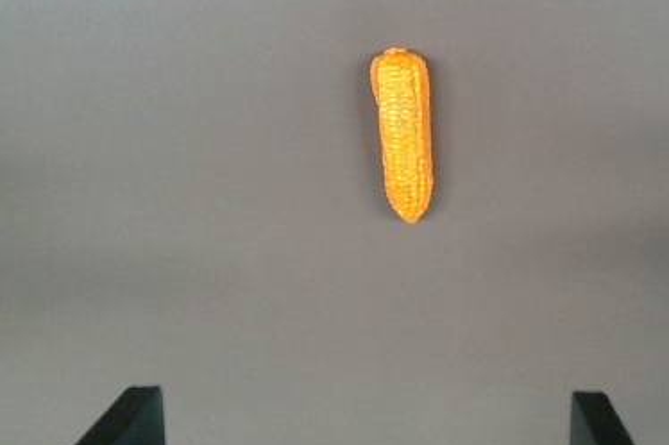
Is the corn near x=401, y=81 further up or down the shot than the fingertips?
Up
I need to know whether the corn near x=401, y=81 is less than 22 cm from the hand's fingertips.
No
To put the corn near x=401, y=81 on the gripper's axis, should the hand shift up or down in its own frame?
Up
